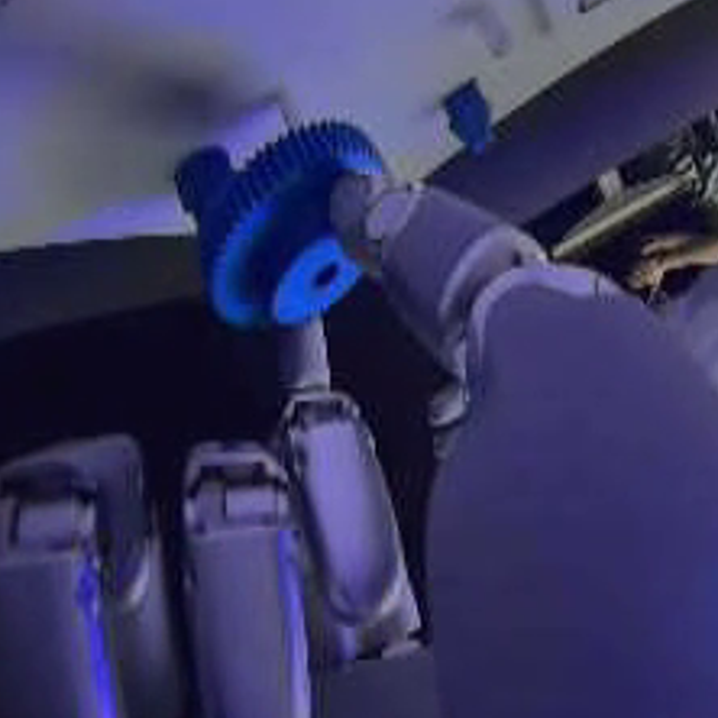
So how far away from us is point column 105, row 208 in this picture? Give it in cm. 14.9
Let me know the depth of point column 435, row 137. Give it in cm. 23.6
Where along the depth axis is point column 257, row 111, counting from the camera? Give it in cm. 15.1
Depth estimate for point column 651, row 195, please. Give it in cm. 125.1
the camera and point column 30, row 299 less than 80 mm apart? no
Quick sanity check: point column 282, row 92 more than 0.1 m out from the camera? yes
